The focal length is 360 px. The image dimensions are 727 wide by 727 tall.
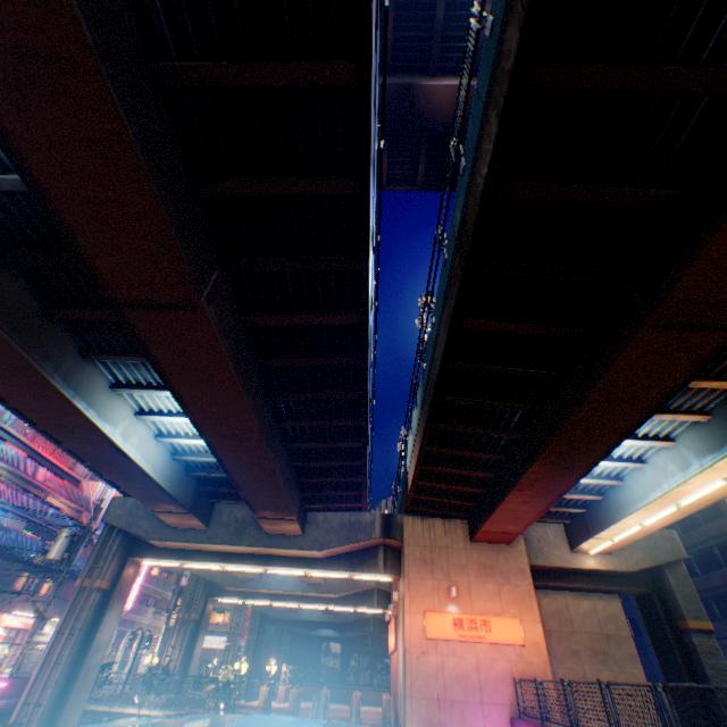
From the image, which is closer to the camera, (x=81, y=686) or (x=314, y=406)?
(x=314, y=406)

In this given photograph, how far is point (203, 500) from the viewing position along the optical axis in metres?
19.8

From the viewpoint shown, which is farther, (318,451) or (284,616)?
(284,616)

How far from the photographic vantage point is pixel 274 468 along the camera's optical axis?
1384 cm

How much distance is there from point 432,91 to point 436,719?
1088 inches

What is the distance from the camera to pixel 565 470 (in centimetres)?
1255

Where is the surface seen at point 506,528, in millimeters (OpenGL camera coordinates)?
(6900, -8000, -17594)

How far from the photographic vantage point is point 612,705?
382 inches

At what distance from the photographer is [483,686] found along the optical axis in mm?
15758

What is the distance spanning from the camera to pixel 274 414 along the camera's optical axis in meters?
13.4

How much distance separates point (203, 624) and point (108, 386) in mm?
27913

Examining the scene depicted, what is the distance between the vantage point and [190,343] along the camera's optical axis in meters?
8.65

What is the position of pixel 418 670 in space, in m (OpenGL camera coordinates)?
(2.44, -13.60, -16.09)

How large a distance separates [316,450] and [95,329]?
9.35 metres

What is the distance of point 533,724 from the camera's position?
12914 mm

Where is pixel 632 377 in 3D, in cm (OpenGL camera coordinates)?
(639, -34, -864)

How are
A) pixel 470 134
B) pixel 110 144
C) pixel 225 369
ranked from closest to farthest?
pixel 110 144 < pixel 470 134 < pixel 225 369

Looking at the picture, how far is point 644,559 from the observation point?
63.3ft

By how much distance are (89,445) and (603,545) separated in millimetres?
23535

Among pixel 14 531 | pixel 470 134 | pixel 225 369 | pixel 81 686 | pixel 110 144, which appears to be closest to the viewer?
pixel 110 144

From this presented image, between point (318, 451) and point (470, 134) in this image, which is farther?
point (318, 451)

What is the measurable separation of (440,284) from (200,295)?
7010mm

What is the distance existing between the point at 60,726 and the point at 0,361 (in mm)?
18163
